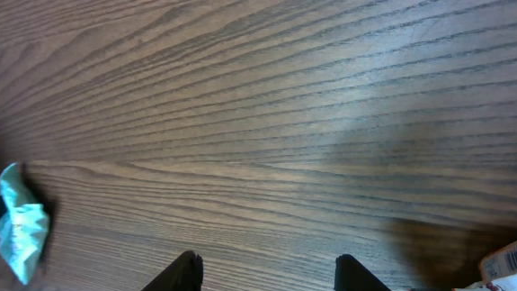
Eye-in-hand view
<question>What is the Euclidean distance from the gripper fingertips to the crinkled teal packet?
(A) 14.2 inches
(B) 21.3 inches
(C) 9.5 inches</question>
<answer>(A)</answer>
